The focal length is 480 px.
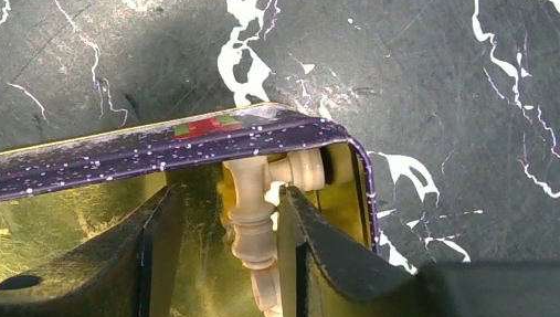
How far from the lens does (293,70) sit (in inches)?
6.61

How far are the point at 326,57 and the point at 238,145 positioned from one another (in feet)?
0.217

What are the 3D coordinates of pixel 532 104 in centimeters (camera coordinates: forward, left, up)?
(19.4, -10.0, 2.2)

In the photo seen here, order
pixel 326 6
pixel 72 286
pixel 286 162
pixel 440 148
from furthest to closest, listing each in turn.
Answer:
pixel 440 148
pixel 326 6
pixel 286 162
pixel 72 286

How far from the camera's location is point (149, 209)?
0.124 meters

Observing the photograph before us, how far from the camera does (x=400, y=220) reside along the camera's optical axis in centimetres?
19.2

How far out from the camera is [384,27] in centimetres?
17.2

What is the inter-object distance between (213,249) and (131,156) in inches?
2.51

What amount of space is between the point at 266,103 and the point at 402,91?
0.052 metres

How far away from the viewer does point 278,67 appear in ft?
0.547

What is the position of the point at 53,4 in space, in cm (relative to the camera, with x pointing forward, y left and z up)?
(14.5, 7.1, 4.8)

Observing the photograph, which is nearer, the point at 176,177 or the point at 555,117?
the point at 176,177

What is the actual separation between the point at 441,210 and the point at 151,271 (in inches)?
4.94

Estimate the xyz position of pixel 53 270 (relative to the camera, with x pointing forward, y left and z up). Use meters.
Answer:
(0.084, 0.040, -0.020)

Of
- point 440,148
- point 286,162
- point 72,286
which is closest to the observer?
point 72,286

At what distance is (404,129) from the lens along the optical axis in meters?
0.183

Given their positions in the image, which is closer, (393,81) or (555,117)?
(393,81)

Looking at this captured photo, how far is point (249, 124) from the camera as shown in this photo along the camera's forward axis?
0.432ft

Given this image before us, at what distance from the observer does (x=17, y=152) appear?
147mm

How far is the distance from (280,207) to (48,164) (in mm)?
66

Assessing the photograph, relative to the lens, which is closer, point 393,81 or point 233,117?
point 233,117

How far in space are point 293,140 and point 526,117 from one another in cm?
12.1

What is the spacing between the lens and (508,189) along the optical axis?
0.200 meters
